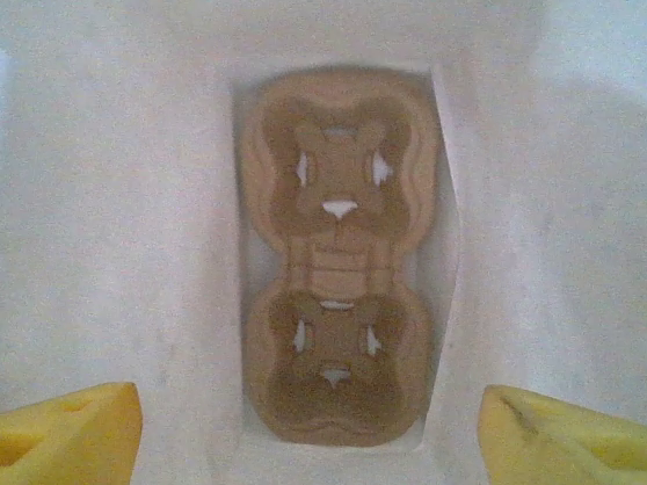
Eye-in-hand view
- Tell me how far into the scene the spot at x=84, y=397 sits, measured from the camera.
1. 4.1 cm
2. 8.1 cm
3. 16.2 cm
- 2.
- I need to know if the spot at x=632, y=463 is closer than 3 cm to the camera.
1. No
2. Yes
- 1.
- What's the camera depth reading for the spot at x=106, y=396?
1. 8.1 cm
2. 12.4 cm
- 1.
